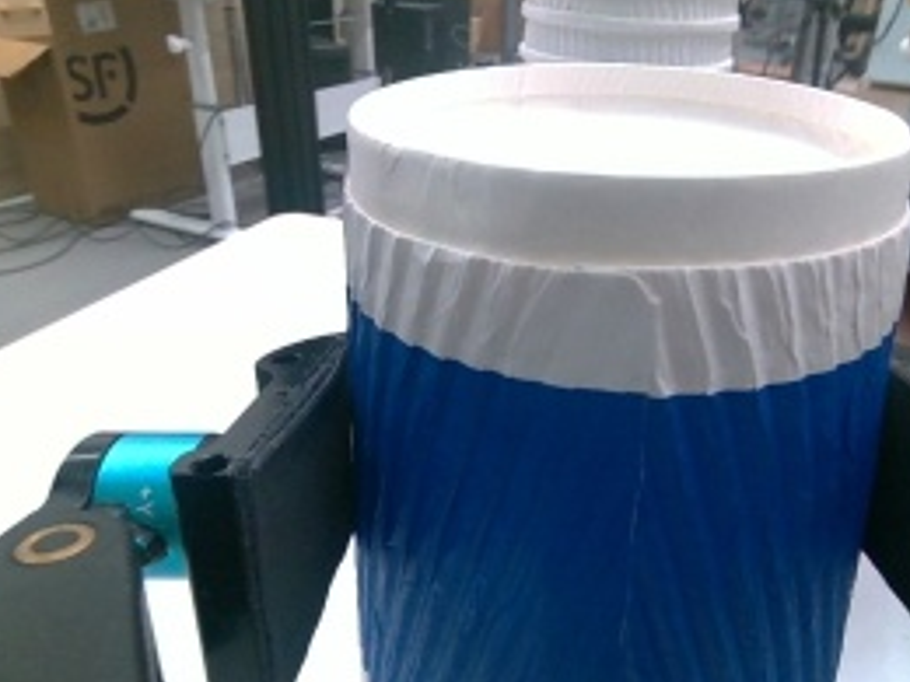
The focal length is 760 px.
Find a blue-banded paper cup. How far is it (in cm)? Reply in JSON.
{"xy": [628, 229], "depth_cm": 6.2}
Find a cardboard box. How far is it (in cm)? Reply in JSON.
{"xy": [99, 99], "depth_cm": 222.4}
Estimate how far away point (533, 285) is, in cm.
6.4
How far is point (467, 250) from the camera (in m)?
0.066
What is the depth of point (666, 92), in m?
0.098
